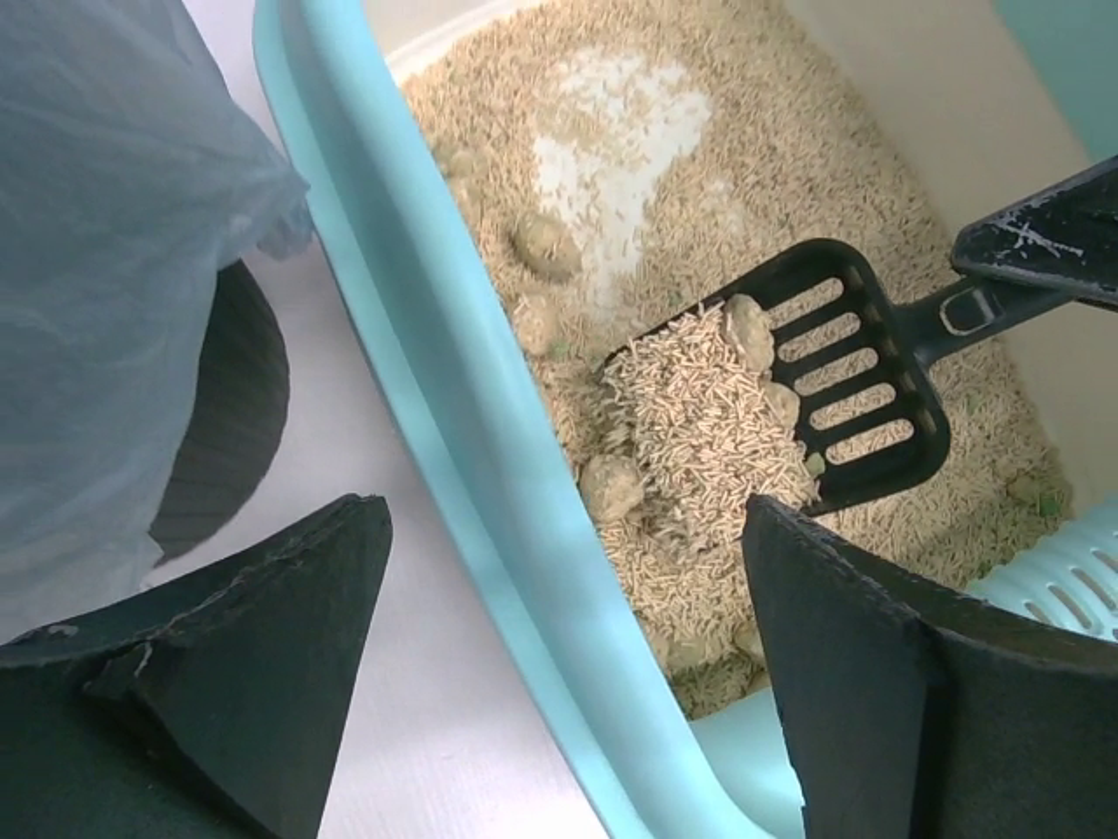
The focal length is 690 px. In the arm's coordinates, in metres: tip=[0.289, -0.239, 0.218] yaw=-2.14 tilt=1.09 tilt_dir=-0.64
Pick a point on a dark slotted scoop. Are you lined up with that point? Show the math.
Dark slotted scoop: pixel (910, 336)
Going straight down, the gripper lands at: (533, 527)
Error right in the image ≈ 0.134 m
Error up in the image ≈ 0.070 m
Image right, in the arm's axes = (cos(yaw), sin(yaw)) = (cos(-2.14), sin(-2.14)) = (-0.539, -0.842)
Image up, in the arm's axes = (-sin(yaw), cos(yaw)) = (0.842, -0.539)
Move = error right × image right + error up × image up = 0.134 × (-0.539, -0.842) + 0.070 × (0.842, -0.539) = (-0.013, -0.151) m
New position = tip + move = (0.289, -0.239) + (-0.013, -0.151) = (0.276, -0.390) m
Length of the move = √((-0.013)² + (-0.151)²) = 0.152 m
Lined up (within 0.02 m)? 0.152 ≥ 0.02, so no
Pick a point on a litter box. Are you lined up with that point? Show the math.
Litter box: pixel (421, 298)
Going straight down, the gripper lands at: (533, 527)
Error right in the image ≈ -0.038 m
Error up in the image ≈ 0.072 m
Image right, in the arm's axes = (cos(yaw), sin(yaw)) = (cos(-2.14), sin(-2.14)) = (-0.539, -0.842)
Image up, in the arm's axes = (-sin(yaw), cos(yaw)) = (0.842, -0.539)
Move = error right × image right + error up × image up = -0.038 × (-0.539, -0.842) + 0.072 × (0.842, -0.539) = (0.081, -0.007) m
New position = tip + move = (0.289, -0.239) + (0.081, -0.007) = (0.370, -0.246) m
Length of the move = √(0.081² + (-0.007)²) = 0.081 m
Lined up (within 0.02 m)? 0.081 ≥ 0.02, so no
